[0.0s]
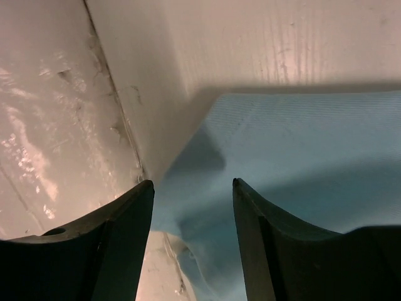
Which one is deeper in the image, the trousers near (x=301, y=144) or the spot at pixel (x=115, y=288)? trousers near (x=301, y=144)
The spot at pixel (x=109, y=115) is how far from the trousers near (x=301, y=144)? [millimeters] 130
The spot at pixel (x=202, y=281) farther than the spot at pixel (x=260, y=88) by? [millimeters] 79
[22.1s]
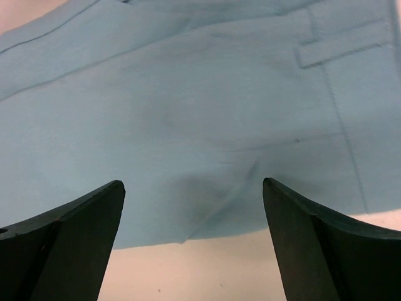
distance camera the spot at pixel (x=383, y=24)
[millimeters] 158
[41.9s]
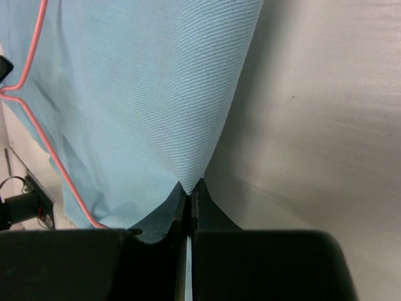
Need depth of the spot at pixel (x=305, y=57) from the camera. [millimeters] 120
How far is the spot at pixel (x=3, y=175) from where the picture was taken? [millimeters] 777
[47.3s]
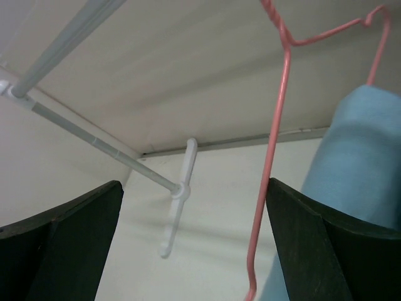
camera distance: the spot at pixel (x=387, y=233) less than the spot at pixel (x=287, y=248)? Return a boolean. true
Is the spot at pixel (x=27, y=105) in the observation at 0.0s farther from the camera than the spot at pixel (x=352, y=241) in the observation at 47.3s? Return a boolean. true
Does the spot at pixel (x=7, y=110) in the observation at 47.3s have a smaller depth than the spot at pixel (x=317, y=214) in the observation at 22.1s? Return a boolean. false
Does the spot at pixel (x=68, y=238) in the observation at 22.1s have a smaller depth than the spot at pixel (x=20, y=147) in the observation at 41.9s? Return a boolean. true
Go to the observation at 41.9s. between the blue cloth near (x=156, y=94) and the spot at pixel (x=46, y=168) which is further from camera spot at pixel (x=46, y=168)
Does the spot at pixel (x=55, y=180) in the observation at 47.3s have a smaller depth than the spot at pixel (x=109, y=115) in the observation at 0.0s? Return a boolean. false
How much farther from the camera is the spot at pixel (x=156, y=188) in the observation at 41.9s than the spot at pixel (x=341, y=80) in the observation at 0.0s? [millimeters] 32
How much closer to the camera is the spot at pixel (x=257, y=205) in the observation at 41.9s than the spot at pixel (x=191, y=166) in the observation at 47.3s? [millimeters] 633
